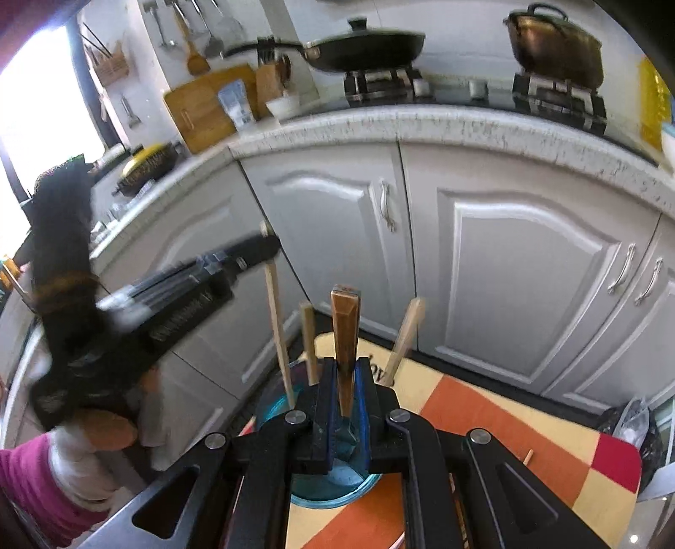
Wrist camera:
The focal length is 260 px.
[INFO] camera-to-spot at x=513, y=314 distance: 463 millimeters
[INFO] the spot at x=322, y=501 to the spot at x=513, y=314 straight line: 503 millimeters
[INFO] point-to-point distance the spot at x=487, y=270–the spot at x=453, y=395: 261 millimeters
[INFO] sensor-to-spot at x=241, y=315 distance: 775 millimeters
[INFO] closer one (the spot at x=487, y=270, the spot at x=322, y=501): The spot at x=322, y=501
